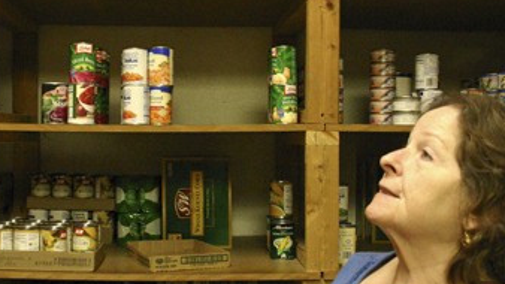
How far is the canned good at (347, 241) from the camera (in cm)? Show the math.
Opposite edges: (344, 221), (343, 265)
Real size ~ 13.6 cm
Apparent size = sqrt((344 - 343)**2 + (265 - 221)**2) = 44 px
Focal length ~ 690 px
Distance from the camera = focal length * real size / apparent size = 690 * 13.6 / 44 = 213.3 cm
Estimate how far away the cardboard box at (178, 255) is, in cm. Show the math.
Opposite edges: (133, 256), (230, 252)
Real size ~ 29.7 cm
Apparent size = sqrt((230 - 133)**2 + (256 - 252)**2) = 97 px
Distance from the camera = focal length * real size / apparent size = 690 * 29.7 / 97 = 211.3 cm
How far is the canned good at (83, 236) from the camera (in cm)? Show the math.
Opposite edges: (87, 220), (87, 252)
Real size ~ 9.8 cm
Apparent size = 252 - 220 = 32 px
Distance from the camera = focal length * real size / apparent size = 690 * 9.8 / 32 = 211.3 cm
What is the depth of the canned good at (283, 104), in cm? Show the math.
Opposite edges: (283, 84), (283, 124)
Real size ~ 12.3 cm
Apparent size = 124 - 84 = 40 px
Distance from the camera = focal length * real size / apparent size = 690 * 12.3 / 40 = 212.2 cm
